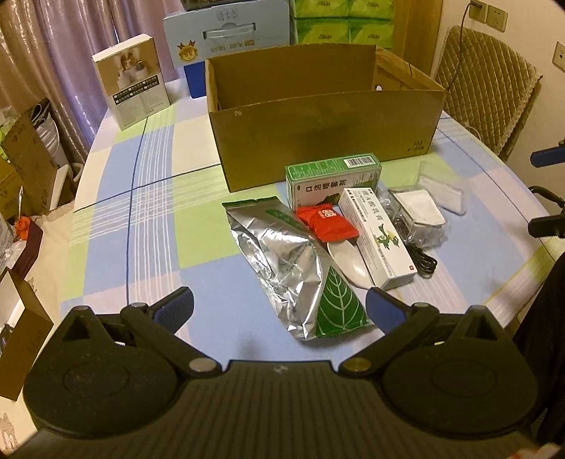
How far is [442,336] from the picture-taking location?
0.08 metres

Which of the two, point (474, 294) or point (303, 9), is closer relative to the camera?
point (474, 294)

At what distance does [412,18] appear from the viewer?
672mm

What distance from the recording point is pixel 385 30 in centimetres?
49.1

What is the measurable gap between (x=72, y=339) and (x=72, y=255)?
339 mm

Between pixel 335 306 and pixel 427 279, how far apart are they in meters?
0.13

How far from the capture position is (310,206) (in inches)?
12.57

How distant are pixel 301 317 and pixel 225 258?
0.405 ft

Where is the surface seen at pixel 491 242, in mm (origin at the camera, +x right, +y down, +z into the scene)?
(294, 23, 279)

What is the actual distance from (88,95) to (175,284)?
1548 mm

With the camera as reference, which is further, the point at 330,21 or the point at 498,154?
the point at 498,154

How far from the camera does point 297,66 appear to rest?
42.6cm

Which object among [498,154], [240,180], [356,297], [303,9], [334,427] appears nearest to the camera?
[334,427]

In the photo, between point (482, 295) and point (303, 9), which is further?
point (303, 9)

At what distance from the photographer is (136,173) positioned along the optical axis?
40.0 cm

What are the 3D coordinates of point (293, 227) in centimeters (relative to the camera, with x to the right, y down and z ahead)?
(1.3, 0.3, 26.0)

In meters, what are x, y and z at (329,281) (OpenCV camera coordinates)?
(0.043, 0.049, 0.224)

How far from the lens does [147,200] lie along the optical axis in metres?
0.36

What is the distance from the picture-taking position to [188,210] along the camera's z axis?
0.34 metres

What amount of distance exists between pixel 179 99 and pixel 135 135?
0.516ft

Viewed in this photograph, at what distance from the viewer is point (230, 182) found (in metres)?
0.34

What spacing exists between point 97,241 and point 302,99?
0.34 meters

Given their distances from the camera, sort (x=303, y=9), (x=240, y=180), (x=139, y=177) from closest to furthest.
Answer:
(x=240, y=180) → (x=139, y=177) → (x=303, y=9)
